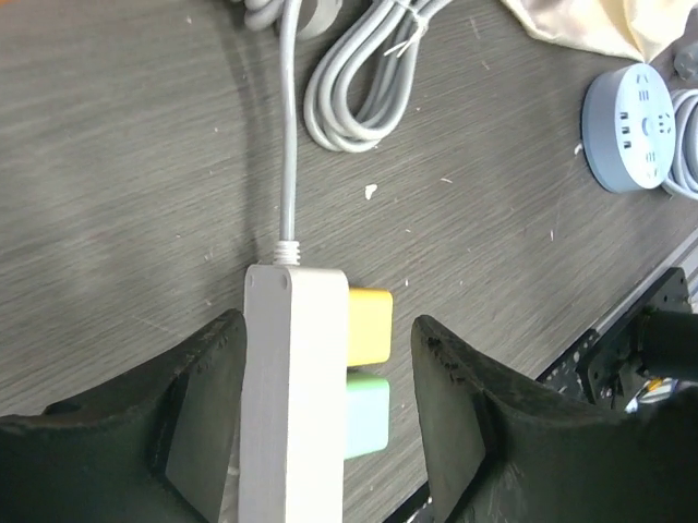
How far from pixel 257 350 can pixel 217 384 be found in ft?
0.361

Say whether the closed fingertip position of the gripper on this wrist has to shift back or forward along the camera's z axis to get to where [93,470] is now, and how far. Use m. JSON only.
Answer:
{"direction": "back", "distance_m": 0.096}

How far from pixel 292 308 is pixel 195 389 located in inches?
4.33

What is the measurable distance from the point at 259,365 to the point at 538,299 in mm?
251

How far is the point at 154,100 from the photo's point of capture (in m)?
0.215

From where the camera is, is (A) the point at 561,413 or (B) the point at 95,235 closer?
(A) the point at 561,413

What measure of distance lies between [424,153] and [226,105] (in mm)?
134

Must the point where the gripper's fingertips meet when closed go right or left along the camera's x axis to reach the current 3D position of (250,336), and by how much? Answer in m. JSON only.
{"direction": "left", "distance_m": 0.040}

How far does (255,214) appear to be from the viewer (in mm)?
243

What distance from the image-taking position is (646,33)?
0.434 m

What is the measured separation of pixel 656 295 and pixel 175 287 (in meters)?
0.455

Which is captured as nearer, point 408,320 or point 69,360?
point 69,360

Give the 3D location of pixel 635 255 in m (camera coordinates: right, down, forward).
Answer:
(0.277, -0.006, 0.462)

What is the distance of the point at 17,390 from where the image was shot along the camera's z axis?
18.6 centimetres

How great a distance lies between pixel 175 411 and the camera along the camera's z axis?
0.080 metres

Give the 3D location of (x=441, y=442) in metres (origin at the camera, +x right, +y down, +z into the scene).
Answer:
(0.020, 0.039, 0.102)

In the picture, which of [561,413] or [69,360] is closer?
[561,413]

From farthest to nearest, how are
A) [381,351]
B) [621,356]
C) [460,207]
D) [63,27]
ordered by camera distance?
[621,356], [460,207], [381,351], [63,27]

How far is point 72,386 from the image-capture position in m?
0.196

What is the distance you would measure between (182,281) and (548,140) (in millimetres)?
308

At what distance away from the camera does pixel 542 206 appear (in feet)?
1.247

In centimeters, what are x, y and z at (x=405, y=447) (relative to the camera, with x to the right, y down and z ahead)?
(3.6, 11.9, 30.1)

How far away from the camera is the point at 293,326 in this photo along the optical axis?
0.657 feet

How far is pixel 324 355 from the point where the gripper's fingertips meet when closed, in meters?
0.065

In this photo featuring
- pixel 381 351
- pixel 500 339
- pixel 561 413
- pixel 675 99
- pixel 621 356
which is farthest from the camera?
pixel 675 99

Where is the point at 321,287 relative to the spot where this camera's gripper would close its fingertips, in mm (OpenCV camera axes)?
(-5, -7, 60)

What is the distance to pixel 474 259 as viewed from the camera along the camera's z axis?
336 millimetres
